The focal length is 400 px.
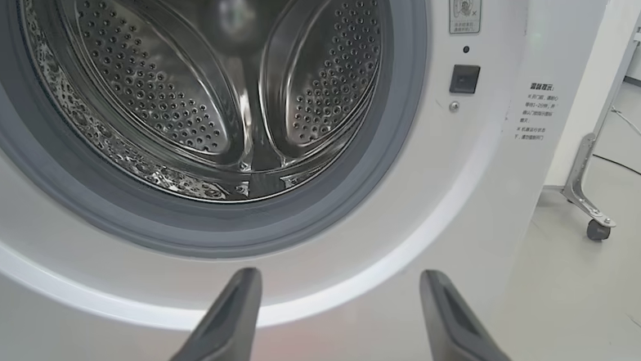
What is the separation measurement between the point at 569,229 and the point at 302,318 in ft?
2.829

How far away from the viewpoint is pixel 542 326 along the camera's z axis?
66.0 cm

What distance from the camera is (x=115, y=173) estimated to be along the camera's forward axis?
14.13 inches

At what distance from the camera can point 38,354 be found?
34.9cm

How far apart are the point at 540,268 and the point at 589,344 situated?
0.664ft

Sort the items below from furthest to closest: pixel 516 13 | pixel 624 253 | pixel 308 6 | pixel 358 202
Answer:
pixel 624 253, pixel 308 6, pixel 358 202, pixel 516 13

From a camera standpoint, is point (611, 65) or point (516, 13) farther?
point (611, 65)

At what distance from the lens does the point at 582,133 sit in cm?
96.6

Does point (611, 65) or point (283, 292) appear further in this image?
point (611, 65)

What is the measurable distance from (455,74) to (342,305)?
0.221 metres

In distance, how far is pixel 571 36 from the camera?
0.269 m

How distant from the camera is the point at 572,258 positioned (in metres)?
0.842

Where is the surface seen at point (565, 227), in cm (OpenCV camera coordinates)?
(61.6, 12.0, 94.8)

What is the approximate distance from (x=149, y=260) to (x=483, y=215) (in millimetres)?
287

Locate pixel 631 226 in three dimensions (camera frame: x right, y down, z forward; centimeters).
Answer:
(81.1, 11.8, 96.2)

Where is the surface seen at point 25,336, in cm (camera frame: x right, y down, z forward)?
(-25.3, 13.3, 33.8)

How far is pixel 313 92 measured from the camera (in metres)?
0.563

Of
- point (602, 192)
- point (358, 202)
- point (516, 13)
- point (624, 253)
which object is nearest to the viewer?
point (516, 13)

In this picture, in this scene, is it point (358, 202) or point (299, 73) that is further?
point (299, 73)

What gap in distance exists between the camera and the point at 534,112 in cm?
29.2

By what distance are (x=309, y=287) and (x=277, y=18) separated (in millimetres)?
341

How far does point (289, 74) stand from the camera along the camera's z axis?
1.837ft

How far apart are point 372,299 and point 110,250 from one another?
0.750ft
